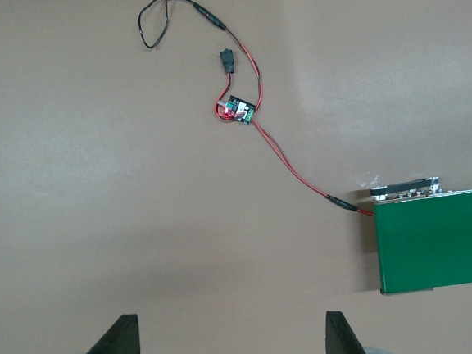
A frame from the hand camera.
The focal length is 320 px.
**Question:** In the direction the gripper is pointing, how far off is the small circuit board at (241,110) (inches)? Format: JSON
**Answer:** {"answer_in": 15.7}

